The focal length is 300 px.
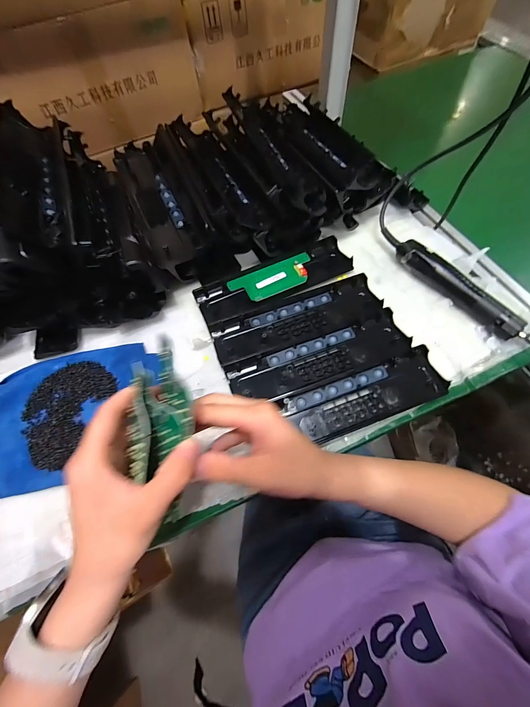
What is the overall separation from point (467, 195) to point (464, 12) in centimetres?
61.0

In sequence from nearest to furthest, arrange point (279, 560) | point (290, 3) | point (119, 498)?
1. point (119, 498)
2. point (279, 560)
3. point (290, 3)

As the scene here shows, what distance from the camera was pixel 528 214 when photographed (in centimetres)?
117.9

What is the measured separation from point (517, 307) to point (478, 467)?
674 millimetres

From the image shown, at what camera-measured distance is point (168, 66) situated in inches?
32.42

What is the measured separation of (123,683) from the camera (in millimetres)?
812

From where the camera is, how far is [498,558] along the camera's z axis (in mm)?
246

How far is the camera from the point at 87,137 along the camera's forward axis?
0.868m

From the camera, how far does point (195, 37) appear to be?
2.672ft

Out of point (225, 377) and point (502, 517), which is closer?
point (502, 517)

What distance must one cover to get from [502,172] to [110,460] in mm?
1615

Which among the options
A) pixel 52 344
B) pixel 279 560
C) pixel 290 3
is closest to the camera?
pixel 52 344

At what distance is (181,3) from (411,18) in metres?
0.786

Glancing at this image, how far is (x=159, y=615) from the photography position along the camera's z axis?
0.903 m

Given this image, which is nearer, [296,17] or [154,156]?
[154,156]

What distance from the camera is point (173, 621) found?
2.948 ft

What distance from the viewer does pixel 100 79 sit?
781mm

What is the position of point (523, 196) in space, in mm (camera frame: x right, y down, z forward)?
(1005, -609, 1164)

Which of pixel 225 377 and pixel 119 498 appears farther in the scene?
pixel 225 377

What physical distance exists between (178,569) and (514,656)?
102.7 cm

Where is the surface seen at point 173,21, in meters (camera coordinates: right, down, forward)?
(-0.230, -0.832, 0.749)

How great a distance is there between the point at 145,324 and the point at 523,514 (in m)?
0.493

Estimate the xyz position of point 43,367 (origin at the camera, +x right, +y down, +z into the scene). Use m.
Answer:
(-0.305, 0.019, 0.413)
